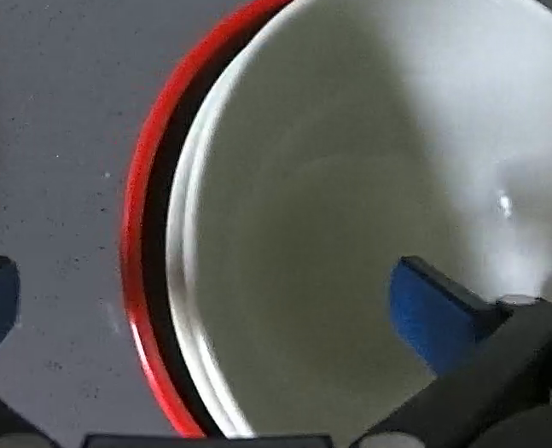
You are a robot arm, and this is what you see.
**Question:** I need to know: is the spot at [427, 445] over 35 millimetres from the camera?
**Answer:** yes

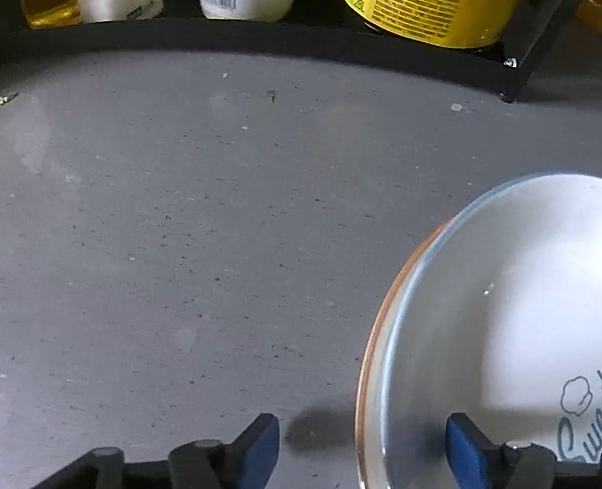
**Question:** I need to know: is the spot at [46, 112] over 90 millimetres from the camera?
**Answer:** yes

